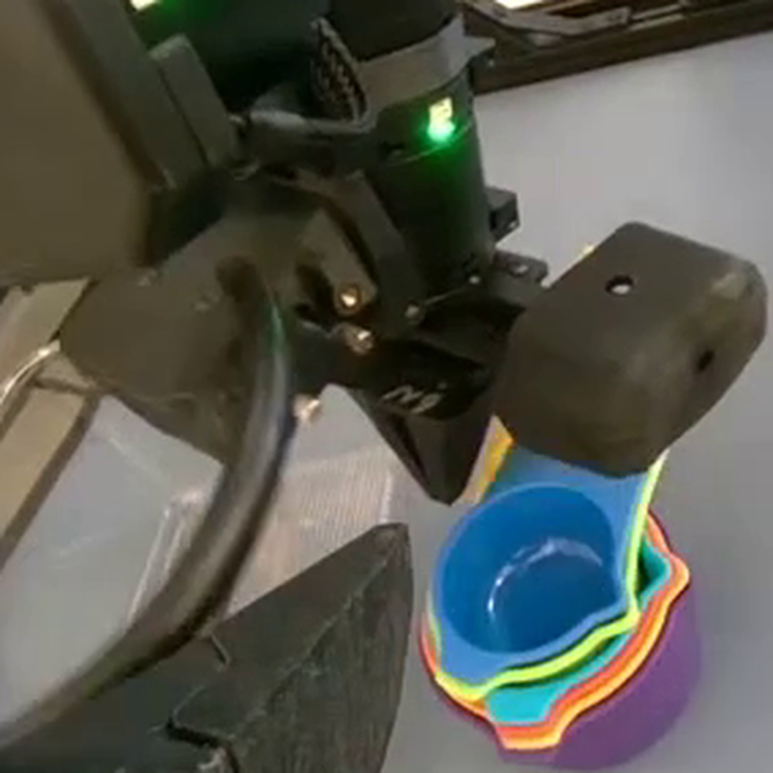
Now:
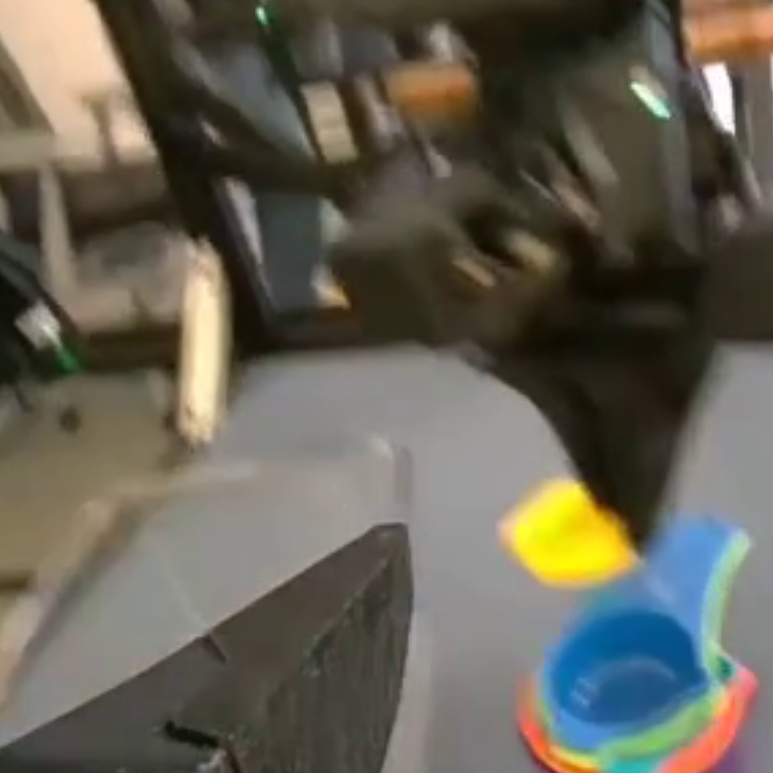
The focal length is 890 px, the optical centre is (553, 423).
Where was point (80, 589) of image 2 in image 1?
[84, 425]
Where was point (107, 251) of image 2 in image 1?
hidden
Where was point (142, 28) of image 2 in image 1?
out of view
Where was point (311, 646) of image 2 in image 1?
on the gripper
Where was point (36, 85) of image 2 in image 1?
out of view
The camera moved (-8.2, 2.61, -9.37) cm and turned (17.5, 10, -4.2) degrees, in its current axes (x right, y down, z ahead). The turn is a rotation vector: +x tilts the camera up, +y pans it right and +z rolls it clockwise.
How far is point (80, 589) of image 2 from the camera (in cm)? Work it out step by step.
Same point in image 1: (84, 425)
Lens distortion: small
Without the rotation = (84, 425) rotated by (-17.5, -10, 4.2) degrees = (-176, 676)
Disparity in x = -176 - 80 = -256 px
Pixels from centre = -176 - 553 = -729 px
Depth = (focal length * move right - pixels from centre * move ahead) / disparity = (890 * (-8.2) - (-729) * (-9.37)) / (-256) = (-7298 - 6830.73) / (-256) = -14128.73 / (-256) = 55.2 cm
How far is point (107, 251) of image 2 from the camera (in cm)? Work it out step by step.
Same point in image 1: hidden, so can't triangulate
Estimated depth: about 240.6 cm
